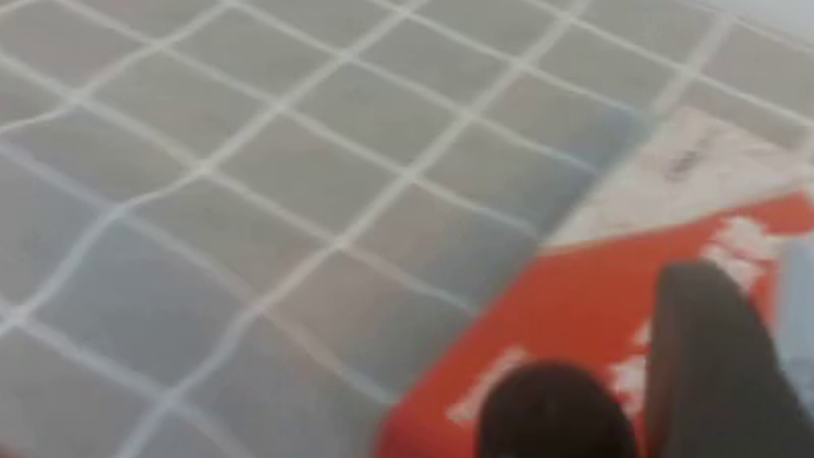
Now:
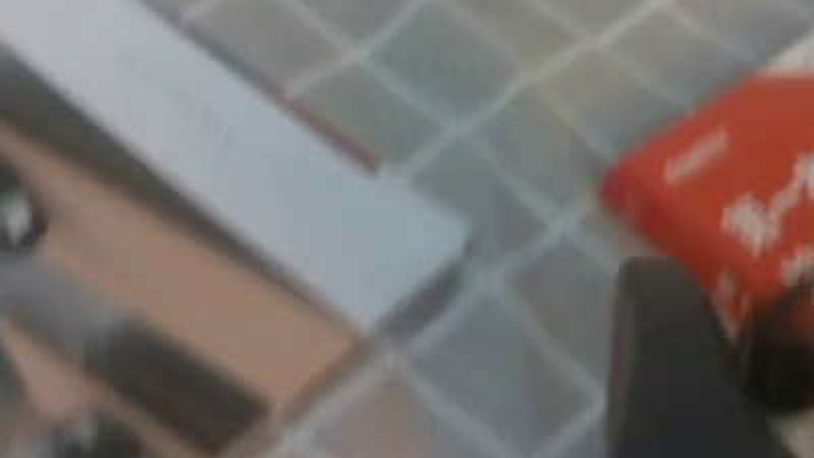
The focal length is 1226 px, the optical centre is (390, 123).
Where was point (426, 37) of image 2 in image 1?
[113, 276]
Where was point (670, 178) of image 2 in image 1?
[461, 416]
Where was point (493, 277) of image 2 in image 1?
out of view
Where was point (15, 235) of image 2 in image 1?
out of view
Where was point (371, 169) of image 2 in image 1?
out of view
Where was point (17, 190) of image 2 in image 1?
out of view
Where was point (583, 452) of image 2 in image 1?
out of view
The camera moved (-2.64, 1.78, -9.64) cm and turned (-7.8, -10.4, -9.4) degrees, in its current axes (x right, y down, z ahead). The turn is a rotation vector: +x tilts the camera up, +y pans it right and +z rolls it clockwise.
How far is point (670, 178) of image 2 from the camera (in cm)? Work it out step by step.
Same point in image 1: (461, 416)
Lens distortion: small
With the camera's turn undone = (461, 416) rotated by (7.8, 10.4, 9.4) degrees = (648, 275)
Disparity in y = 275 - 178 = 97 px
Pixels from centre = 275 - 123 = 152 px
Depth = (focal length * move down - pixels from centre * move ahead) / disparity = (1226 * 1.78 - 152 * (-9.64)) / 97 = (2182.28 - (-1465.28)) / 97 = 3647.56 / 97 = 37.6 cm
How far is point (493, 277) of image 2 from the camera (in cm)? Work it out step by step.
Same point in image 1: out of view, so can't triangulate
Estimated depth: about 35.3 cm
